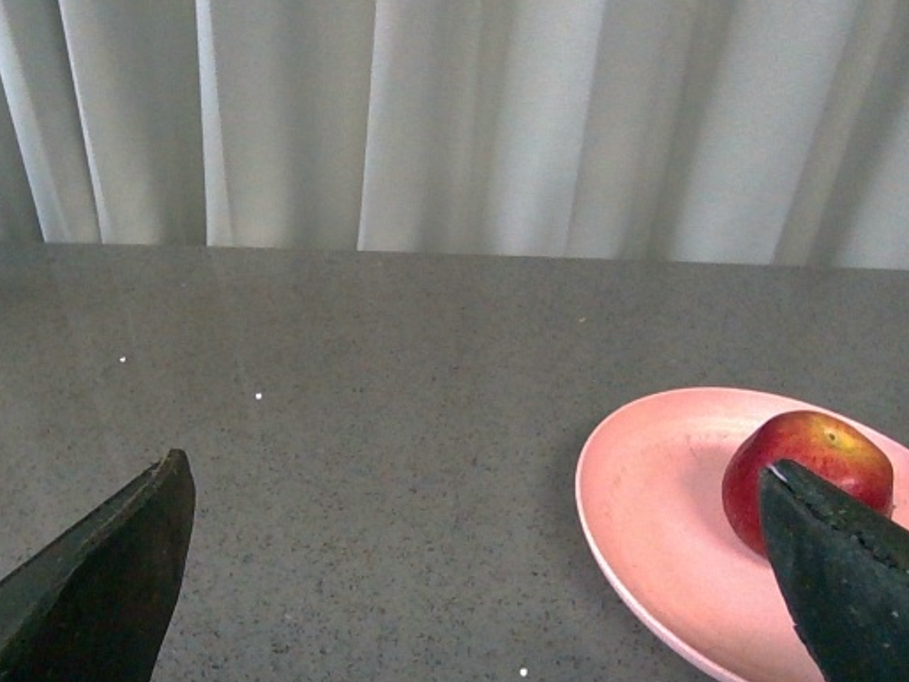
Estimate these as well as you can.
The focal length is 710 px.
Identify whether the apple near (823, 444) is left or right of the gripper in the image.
My answer: right.
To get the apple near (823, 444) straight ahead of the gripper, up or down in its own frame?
The gripper should go down.
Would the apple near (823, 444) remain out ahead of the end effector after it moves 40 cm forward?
No.
